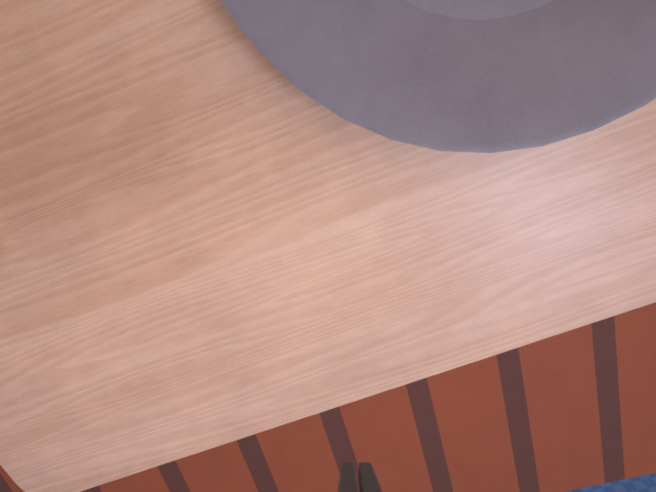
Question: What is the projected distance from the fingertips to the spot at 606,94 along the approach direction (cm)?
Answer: 8.3 cm

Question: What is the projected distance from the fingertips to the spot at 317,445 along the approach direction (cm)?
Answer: 10.5 cm

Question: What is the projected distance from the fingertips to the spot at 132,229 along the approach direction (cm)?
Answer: 10.4 cm

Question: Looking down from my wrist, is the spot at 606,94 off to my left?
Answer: no

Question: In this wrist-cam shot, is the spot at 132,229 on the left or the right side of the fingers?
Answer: left

